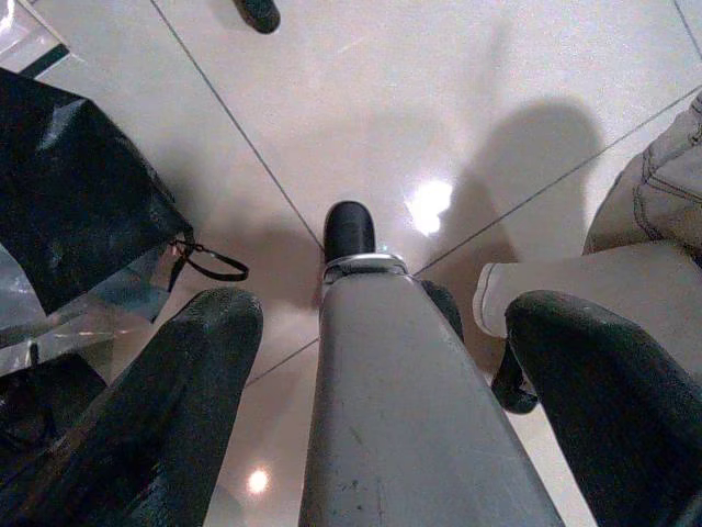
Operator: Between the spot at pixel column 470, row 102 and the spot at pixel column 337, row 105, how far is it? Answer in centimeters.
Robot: 17.7 centimeters
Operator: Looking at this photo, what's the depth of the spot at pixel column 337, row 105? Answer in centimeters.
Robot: 59.4 centimeters
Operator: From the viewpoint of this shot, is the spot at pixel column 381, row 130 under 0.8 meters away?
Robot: yes
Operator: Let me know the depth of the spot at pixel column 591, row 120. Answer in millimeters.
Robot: 599 millimeters
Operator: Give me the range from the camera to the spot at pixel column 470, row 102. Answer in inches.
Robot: 23.3 inches
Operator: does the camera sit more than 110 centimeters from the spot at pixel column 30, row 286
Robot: no
